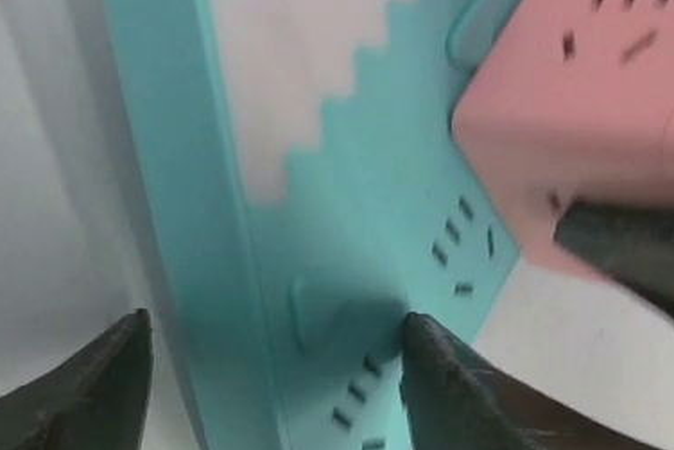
**Question:** Would choosing the pink square plug located at (667,67) be an error if the request was for whichever of the pink square plug located at (667,67) and the small teal charger located at (298,43) is further right in the image?
**Answer:** no

**Question:** From the camera's view, which side of the pink square plug located at (667,67) should you push, left or right, to slide it away from the small teal charger located at (298,43)?
**Answer:** left

